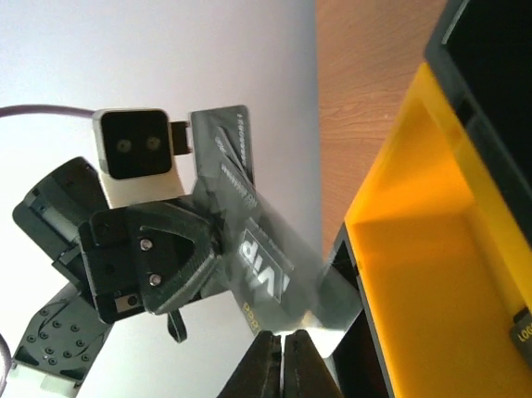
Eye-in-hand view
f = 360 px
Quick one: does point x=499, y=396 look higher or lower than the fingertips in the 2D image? Lower.
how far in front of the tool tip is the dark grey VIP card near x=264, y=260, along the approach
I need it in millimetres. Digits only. 52
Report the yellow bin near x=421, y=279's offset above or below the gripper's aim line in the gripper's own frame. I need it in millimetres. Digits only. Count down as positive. 54
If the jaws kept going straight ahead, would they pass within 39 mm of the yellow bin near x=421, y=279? No.
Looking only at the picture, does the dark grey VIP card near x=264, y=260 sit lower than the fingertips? No.
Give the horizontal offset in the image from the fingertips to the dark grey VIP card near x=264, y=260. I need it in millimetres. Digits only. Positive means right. -9
